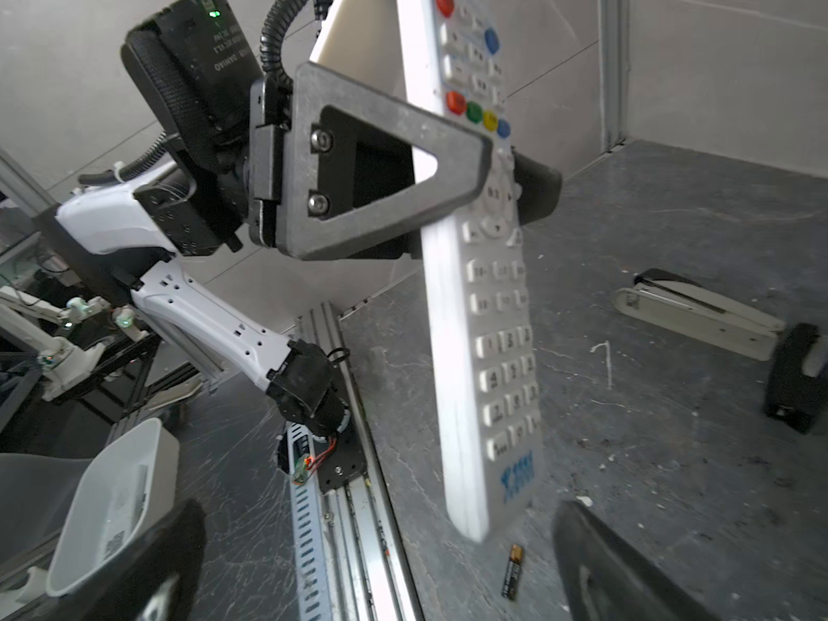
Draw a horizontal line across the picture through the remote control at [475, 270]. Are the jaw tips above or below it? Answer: below
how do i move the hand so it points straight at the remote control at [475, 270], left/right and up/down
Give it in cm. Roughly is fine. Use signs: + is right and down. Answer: (3, -5)
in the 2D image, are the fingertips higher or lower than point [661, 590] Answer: higher
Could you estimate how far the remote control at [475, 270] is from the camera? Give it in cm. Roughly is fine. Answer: 10
